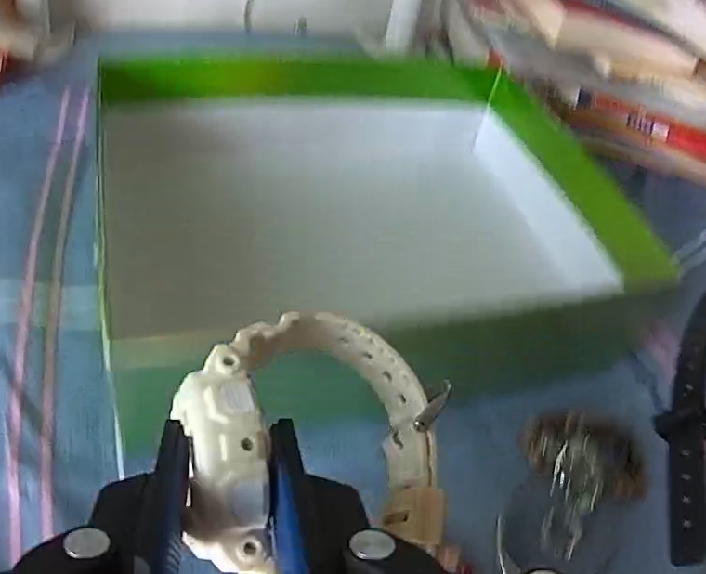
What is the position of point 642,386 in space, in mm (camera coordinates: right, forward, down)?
(176, 308, 57)

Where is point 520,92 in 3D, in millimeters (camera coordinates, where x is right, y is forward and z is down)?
(120, 366, -131)

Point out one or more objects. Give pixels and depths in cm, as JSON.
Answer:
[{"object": "cream watch", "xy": [226, 473], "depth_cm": 10.2}]

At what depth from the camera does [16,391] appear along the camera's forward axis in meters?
0.216

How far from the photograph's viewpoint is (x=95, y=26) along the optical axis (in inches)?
19.16

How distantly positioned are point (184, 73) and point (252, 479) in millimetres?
268

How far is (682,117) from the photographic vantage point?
0.430 meters

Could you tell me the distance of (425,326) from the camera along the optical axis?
202 millimetres

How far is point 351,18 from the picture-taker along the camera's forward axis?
57.1 centimetres

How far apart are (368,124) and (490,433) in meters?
0.218

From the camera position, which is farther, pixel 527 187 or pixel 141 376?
pixel 527 187

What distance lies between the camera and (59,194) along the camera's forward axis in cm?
30.2

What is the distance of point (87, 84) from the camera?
15.13 inches

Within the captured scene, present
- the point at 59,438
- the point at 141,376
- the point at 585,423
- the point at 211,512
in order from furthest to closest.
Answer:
the point at 585,423 → the point at 59,438 → the point at 141,376 → the point at 211,512

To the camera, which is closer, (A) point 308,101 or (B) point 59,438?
(B) point 59,438

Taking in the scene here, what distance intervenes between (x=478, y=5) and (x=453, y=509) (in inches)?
13.90

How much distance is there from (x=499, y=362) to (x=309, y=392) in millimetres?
88

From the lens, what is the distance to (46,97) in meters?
0.357
